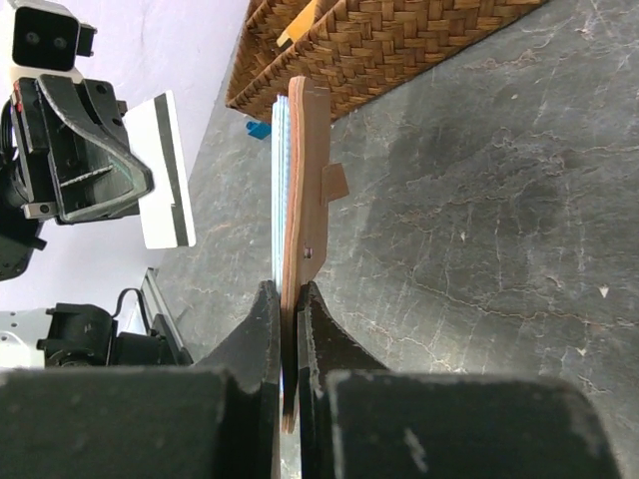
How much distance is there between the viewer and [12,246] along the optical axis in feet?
1.17

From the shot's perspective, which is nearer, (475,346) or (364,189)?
(475,346)

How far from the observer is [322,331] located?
0.320 feet

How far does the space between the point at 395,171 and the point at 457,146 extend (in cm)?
4.8

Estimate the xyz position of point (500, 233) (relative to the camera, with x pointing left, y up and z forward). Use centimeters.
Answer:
(-8.6, 0.3, 20.9)

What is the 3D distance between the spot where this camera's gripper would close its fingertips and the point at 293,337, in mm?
55

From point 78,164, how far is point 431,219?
235 mm

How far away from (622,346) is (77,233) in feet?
2.71

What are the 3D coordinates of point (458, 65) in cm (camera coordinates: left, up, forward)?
(-8.4, 10.5, 26.5)

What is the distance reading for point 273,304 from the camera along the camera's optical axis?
11.7 cm

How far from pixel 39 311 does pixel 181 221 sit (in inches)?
14.57

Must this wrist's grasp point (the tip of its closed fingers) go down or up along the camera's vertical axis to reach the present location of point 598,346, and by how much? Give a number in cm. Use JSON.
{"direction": "down", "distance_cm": 2.2}

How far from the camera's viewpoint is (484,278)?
0.21 m

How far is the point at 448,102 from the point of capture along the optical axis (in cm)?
26.3

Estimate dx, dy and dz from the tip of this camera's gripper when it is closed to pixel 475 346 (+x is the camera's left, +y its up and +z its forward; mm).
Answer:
(-82, -32, 54)

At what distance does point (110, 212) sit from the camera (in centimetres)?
27.8

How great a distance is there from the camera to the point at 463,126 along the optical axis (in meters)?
0.25

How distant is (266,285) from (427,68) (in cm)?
21.3

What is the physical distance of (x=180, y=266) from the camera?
25.86 inches

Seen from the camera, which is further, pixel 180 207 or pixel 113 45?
pixel 113 45

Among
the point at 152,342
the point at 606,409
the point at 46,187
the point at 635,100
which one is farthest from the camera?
the point at 152,342

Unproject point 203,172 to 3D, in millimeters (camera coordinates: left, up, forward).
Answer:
(190, 110, 693)

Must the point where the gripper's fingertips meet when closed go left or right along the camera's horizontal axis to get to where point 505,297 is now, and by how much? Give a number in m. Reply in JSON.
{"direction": "right", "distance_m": 0.093}

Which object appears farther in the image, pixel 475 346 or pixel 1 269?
pixel 1 269

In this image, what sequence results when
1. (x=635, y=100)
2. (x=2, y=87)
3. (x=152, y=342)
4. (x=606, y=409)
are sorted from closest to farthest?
(x=606, y=409), (x=635, y=100), (x=152, y=342), (x=2, y=87)

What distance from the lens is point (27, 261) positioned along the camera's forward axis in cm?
37.4

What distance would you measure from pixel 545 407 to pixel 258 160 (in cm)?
48.7
